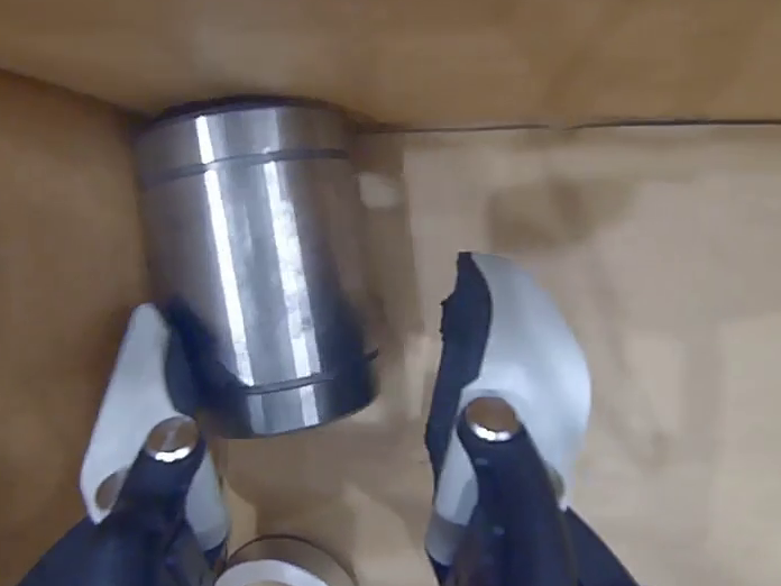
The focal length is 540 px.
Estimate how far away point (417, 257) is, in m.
0.142
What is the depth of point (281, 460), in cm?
16.4
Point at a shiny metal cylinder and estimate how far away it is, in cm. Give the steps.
Position in the image: (250, 273)
Opposite edges: (238, 99), (279, 434)
Size in pixels = sqrt((279 - 238)^2 + (434 - 99)^2) = 337 px
Actual size ≈ 6.7 cm
Distance = focal length * actual size / size in pixels = 540 * 6.7 / 337 = 10.7 cm
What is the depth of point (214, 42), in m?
0.080
